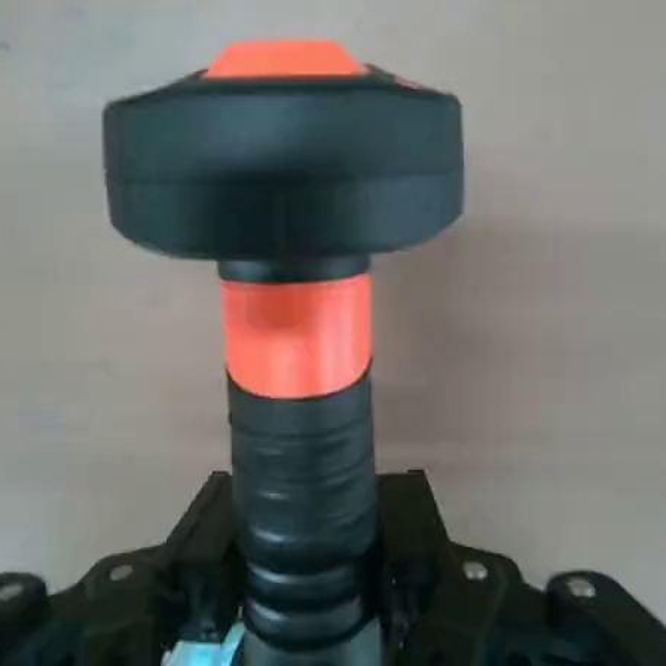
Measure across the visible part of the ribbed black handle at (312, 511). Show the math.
Real span: about 2.6 cm
Edge pixels: (238, 515), (374, 508)
Span in pixels = sqrt((374 - 238)^2 + (515 - 508)^2) = 136 px
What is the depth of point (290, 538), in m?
0.10
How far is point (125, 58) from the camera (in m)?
0.27
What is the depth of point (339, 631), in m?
0.11
